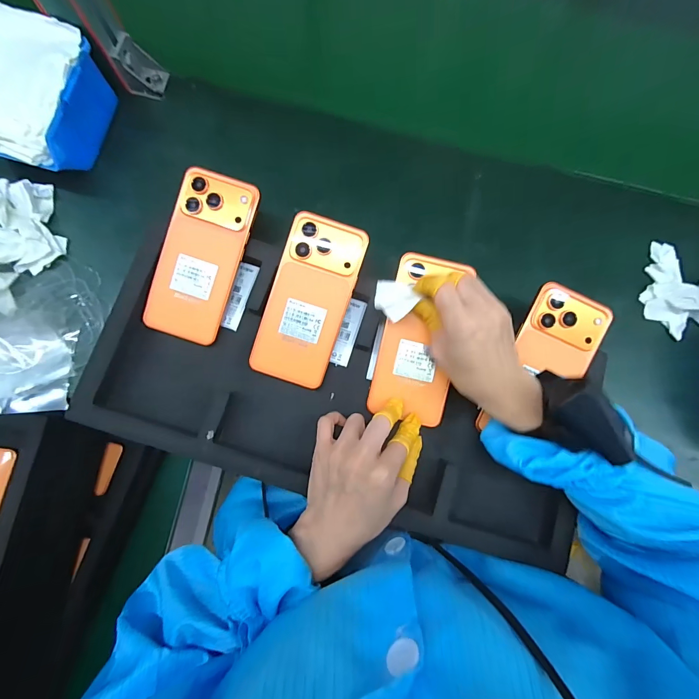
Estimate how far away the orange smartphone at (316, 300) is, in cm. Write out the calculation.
Edge pixels: (334, 221), (282, 380)
Real size across the view ≈ 16.6 cm
Size in the image = sqrt((334 - 282)^2 + (380 - 221)^2) = 167 px
Focal length ≈ 340 px
Depth = focal length * real size / size in the image = 340 * 16.6 / 167 = 33.8 cm
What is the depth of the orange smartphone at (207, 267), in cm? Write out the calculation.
Edge pixels: (226, 176), (177, 337)
Real size across the view ≈ 16.8 cm
Size in the image = sqrt((226 - 177)^2 + (337 - 176)^2) = 168 px
Depth = focal length * real size / size in the image = 340 * 16.8 / 168 = 34.0 cm
